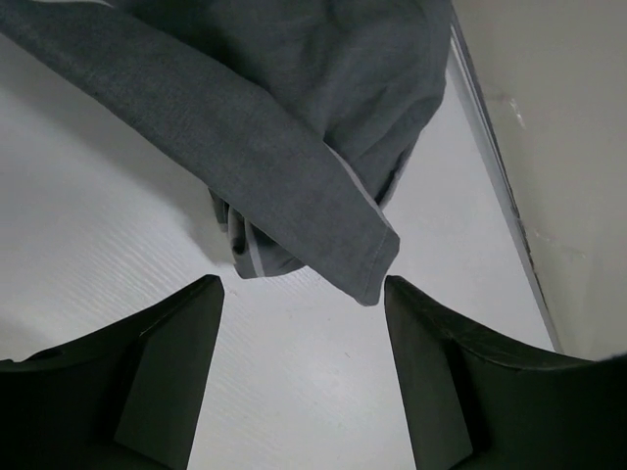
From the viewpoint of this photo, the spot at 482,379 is 6 cm away.
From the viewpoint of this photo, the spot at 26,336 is 22 cm away.
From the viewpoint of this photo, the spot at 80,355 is 7 cm away.
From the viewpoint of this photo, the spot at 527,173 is 47 cm away.
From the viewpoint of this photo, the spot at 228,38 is 20 cm away.
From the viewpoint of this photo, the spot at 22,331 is 21 cm away.
